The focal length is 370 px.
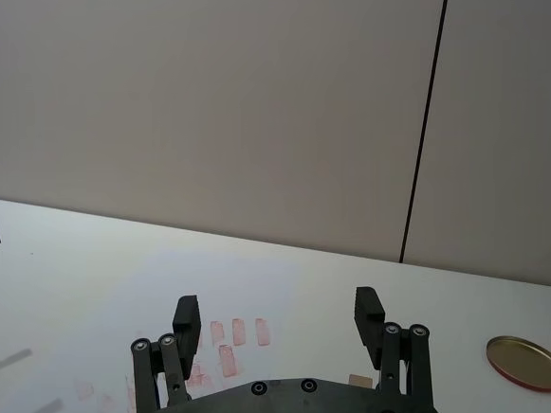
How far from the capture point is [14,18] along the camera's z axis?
0.561 meters

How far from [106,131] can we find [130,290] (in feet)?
0.912

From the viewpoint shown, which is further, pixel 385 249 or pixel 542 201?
pixel 385 249

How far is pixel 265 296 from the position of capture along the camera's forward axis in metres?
0.467

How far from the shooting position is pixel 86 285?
47.4 cm

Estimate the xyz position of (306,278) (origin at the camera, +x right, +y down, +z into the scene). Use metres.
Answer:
(0.042, 0.097, 0.502)

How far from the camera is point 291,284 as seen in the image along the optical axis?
19.32 inches

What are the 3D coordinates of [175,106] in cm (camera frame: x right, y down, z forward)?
(-14.8, -14.8, 54.8)

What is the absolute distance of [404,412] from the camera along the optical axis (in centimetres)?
9.3

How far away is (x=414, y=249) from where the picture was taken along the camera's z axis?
0.536 m

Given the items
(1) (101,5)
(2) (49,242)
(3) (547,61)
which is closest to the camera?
(3) (547,61)

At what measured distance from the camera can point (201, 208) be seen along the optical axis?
1.983 feet

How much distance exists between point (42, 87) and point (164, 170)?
0.245 m

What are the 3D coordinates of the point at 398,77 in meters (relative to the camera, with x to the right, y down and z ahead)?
(0.149, -0.158, 0.456)

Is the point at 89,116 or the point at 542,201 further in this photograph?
the point at 89,116

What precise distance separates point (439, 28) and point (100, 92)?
484 mm

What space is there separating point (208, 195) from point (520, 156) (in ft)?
1.403

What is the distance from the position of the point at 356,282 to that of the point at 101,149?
18.00 inches

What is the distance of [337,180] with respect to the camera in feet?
1.730

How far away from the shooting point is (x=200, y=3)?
482 millimetres

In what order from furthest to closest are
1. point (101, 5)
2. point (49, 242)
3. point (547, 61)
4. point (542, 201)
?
point (49, 242), point (101, 5), point (542, 201), point (547, 61)

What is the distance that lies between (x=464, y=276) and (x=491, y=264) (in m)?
0.041

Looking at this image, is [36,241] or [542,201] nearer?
[542,201]
